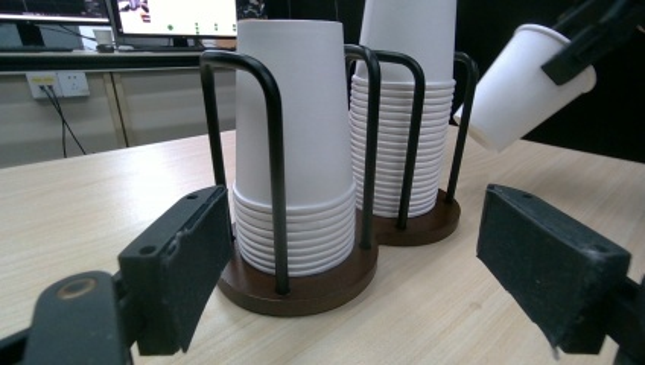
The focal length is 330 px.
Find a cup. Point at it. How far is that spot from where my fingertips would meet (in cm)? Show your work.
Where the fingertips would meet: at (351, 204), depth: about 11.4 cm
Cup: at (521, 96), depth: about 26.6 cm
Ahead = object depth - fingertip depth = 26.6 - 11.4 = 15.2 cm
Right of the fingertips: about 15.1 cm
Down from the fingertips: about -7.8 cm
Straight-line distance = sqrt(ahead^2 + right^2 + down^2) = sqrt(15.2^2 + 15.1^2 + (-7.8)^2) = 22.8 cm
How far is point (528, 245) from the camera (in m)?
0.08
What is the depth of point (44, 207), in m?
0.28
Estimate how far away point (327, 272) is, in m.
0.19
